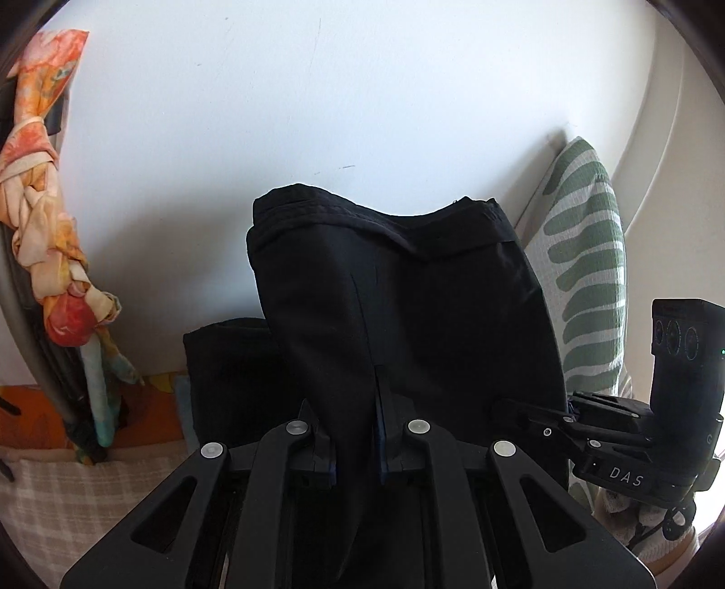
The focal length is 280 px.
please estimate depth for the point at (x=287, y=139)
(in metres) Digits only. 0.162
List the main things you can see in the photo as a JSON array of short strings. ["black fabric", "black gripper fingers", "black device with DAS lettering", "knotted orange and cream fabric", "green and white patterned fabric", "beige plaid fabric", "white wall"]
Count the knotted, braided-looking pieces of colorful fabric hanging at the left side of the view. There is one knotted piece of colorful fabric on the left.
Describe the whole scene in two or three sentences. A black gripper is in front of a dark piece of fabric that stands up against a plain white wall. A knotted orange and cream cloth hangs on the left, and a green and white patterned fabric item is behind the black fabric on the right. Beige plaid fabric is visible at the lower left.
